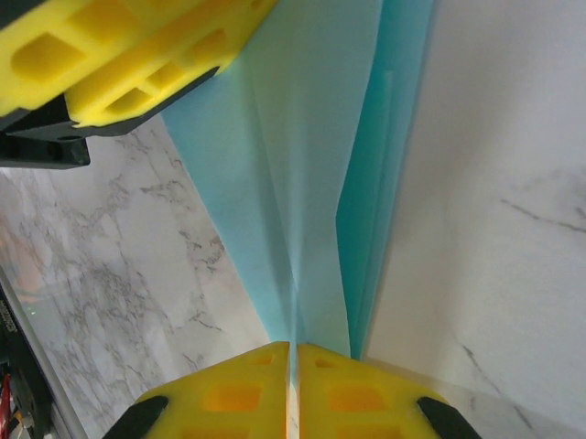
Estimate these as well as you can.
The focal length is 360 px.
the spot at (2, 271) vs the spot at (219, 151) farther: spot at (2, 271)
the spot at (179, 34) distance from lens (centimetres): 7.0
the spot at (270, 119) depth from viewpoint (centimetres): 9.0
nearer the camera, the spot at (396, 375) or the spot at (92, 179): spot at (396, 375)
